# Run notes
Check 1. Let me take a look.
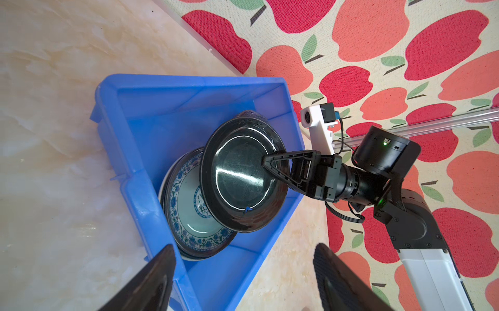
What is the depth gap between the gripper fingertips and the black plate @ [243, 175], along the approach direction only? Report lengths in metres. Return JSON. {"answer_m": 0.155}
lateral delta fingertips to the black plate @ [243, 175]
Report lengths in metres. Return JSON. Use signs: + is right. {"right_m": -0.001}
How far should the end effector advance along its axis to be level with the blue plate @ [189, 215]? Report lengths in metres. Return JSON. {"answer_m": 0.125}
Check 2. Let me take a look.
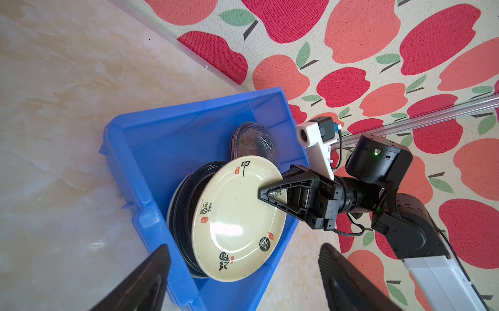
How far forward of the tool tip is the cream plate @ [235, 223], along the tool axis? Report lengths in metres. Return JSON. {"answer_m": 0.113}
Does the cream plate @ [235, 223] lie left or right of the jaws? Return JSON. {"answer": "left"}
